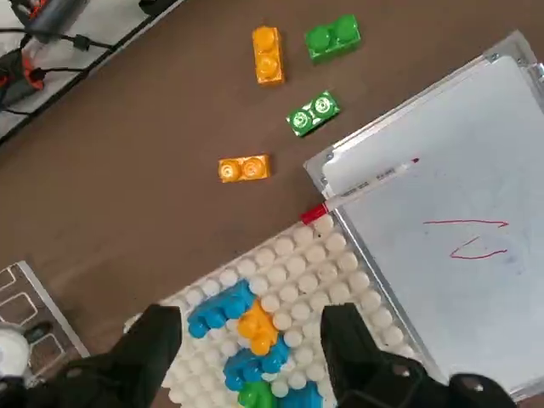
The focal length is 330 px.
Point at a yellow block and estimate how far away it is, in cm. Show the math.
Position in the image: (267, 50)
Opposite edges: (254, 56), (279, 53)
Span in the image = sqrt((279 - 254)^2 + (56 - 53)^2) = 25 px
Real span: about 3.1 cm
Distance = focal length * real span / span in the image = 330 * 3.1 / 25 = 40.9 cm
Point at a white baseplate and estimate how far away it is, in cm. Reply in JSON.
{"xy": [304, 269], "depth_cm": 46.1}
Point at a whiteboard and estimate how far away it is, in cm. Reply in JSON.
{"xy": [465, 275], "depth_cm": 43.9}
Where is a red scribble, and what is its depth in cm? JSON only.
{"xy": [454, 255], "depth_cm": 43.6}
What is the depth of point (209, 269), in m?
0.515
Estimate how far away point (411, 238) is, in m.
0.438
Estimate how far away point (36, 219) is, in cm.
54.4
